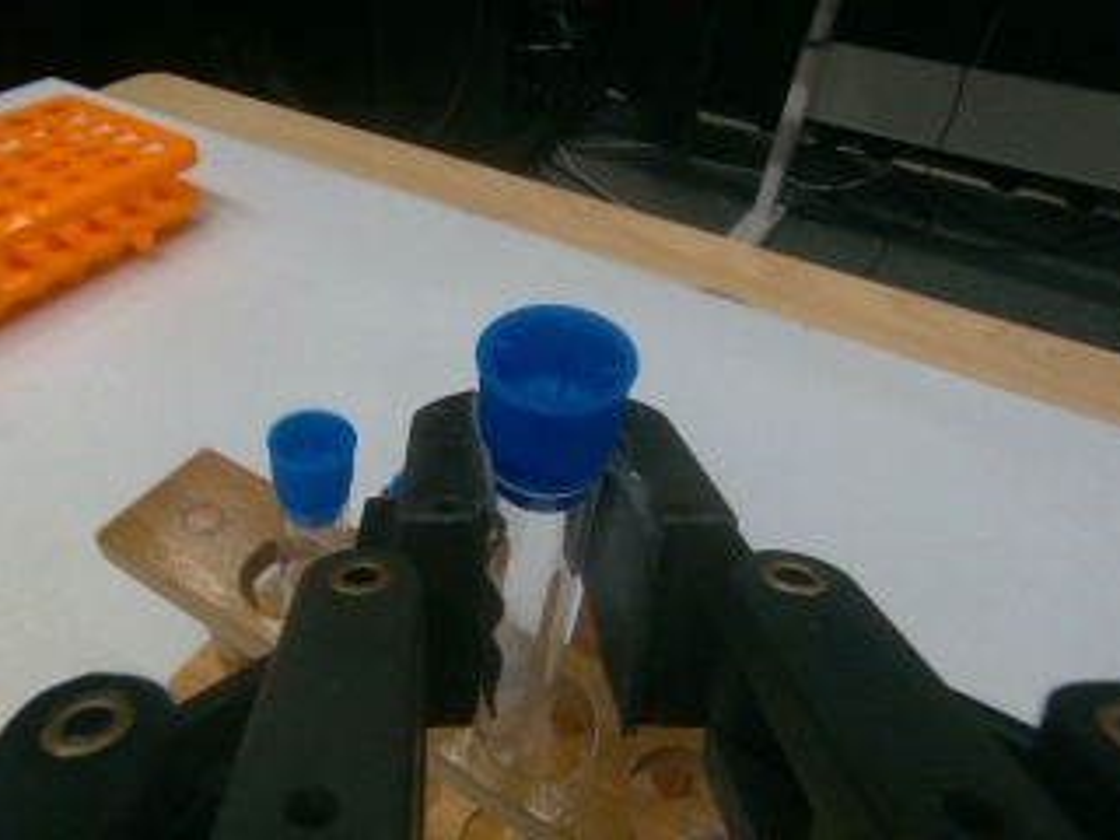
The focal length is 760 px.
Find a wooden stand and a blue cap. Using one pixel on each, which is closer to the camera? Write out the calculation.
Wooden stand: at (187, 540), depth ≈ 17.2 cm
Blue cap: at (313, 439), depth ≈ 14.2 cm
Compare the depths: 14.2 < 17.2
Answer: blue cap
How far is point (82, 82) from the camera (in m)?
1.365
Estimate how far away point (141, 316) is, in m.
0.377
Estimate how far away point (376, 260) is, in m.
0.418
